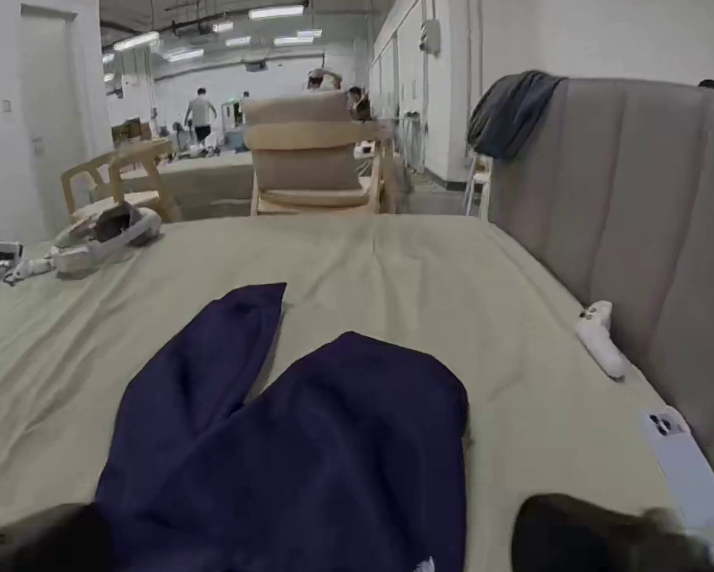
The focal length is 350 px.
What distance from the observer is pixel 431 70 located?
357.9cm

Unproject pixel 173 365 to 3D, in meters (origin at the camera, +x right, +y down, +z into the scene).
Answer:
(-0.200, 0.084, 0.340)

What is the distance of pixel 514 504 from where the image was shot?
23.0cm

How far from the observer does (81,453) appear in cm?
23.7

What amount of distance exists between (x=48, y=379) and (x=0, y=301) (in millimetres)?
465

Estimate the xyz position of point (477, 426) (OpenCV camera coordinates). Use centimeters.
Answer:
(11.8, 12.9, 30.5)

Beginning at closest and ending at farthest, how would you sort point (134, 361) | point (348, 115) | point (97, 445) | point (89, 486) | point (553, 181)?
point (89, 486) → point (97, 445) → point (134, 361) → point (553, 181) → point (348, 115)

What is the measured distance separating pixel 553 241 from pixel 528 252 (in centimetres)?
10.6

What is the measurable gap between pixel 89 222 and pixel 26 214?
2.348m

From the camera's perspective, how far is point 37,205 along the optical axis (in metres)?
2.031

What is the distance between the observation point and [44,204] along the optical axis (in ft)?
6.952

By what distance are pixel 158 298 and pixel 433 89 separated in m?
4.051

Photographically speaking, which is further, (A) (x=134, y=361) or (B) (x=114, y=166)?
(B) (x=114, y=166)

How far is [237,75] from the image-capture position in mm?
6284

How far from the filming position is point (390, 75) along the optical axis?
19.655 ft

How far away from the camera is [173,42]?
570.4 centimetres

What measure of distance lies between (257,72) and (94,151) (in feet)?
15.419

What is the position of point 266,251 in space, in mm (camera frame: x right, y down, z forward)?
(-178, -71, 684)

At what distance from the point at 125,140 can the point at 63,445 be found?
6.921 meters

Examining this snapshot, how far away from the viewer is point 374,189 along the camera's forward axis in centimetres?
132.2

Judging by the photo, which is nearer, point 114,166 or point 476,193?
point 114,166

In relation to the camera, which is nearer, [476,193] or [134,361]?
[134,361]

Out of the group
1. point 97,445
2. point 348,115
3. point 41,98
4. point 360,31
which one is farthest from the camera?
point 360,31
